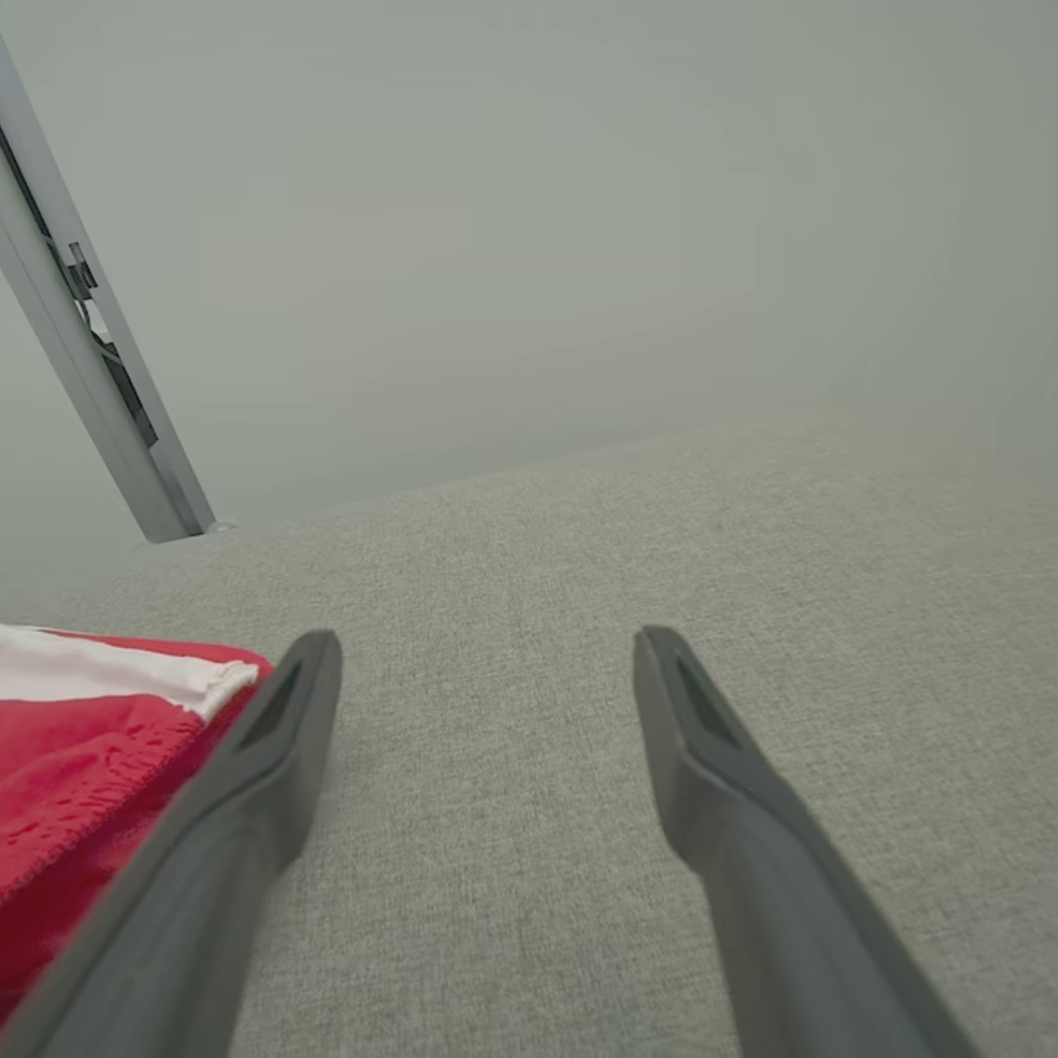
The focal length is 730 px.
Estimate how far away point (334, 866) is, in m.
0.181
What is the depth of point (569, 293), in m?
0.595
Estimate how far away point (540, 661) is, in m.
0.235
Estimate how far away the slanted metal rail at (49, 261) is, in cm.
58.1
